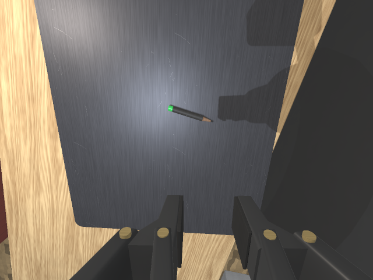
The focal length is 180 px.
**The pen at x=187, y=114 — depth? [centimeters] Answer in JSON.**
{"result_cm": 32.0}

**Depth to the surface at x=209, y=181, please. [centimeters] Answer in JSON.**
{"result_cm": 37.3}

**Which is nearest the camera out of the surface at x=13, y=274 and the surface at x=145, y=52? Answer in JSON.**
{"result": "surface at x=145, y=52"}

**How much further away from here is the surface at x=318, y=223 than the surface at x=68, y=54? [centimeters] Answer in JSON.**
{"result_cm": 28.8}

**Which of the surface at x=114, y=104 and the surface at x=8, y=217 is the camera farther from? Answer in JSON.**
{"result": "surface at x=8, y=217"}

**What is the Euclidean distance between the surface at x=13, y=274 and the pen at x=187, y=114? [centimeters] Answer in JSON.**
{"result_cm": 64.7}

